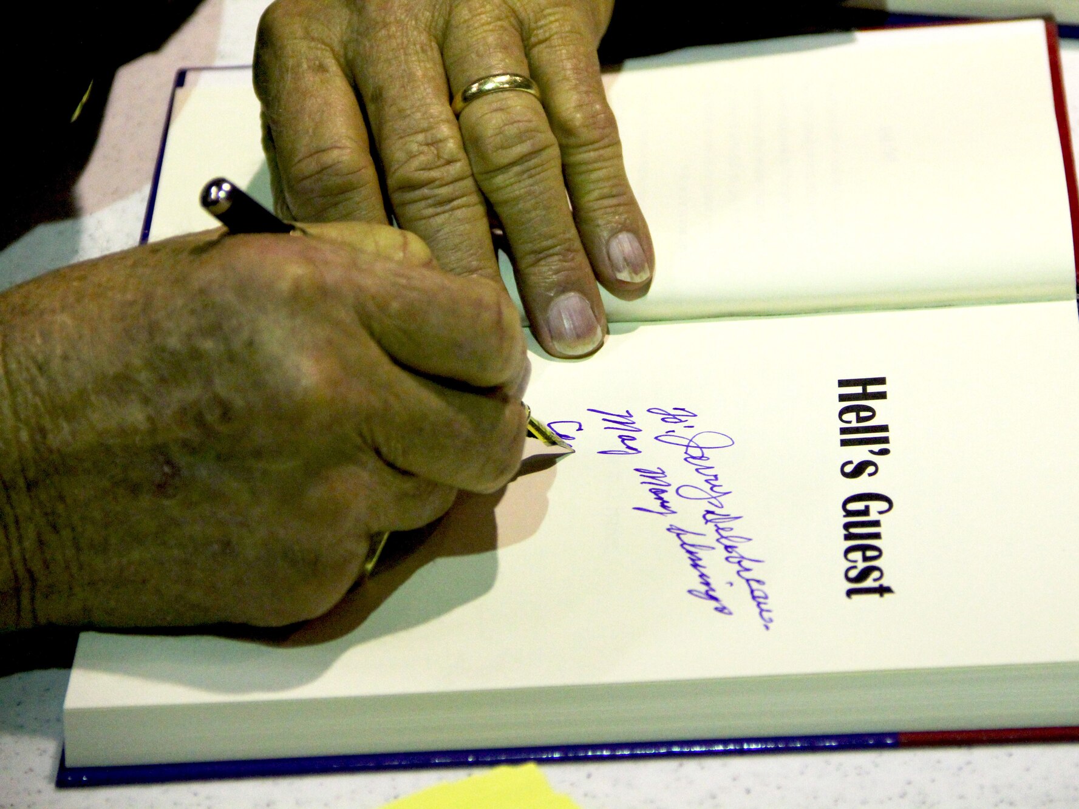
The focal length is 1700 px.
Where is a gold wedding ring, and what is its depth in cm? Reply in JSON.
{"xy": [493, 88], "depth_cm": 41.8}
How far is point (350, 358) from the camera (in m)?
0.358
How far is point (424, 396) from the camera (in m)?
0.367
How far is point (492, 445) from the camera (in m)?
0.376
